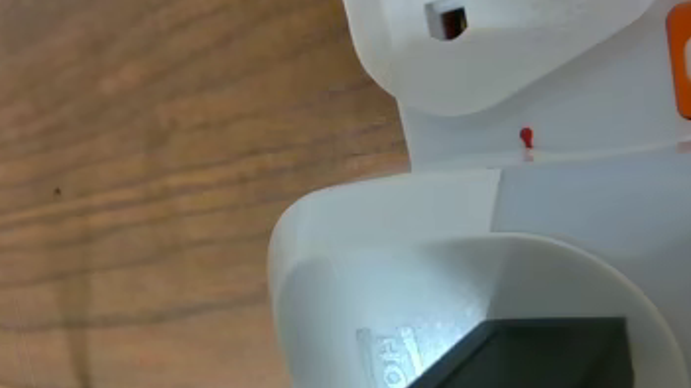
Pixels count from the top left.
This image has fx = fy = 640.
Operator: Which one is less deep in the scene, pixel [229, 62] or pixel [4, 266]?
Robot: pixel [229, 62]
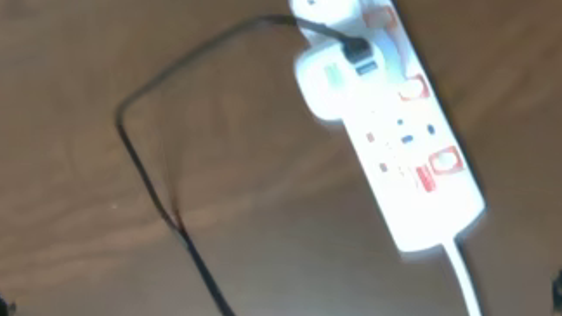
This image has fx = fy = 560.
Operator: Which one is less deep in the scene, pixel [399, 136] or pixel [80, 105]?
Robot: pixel [399, 136]
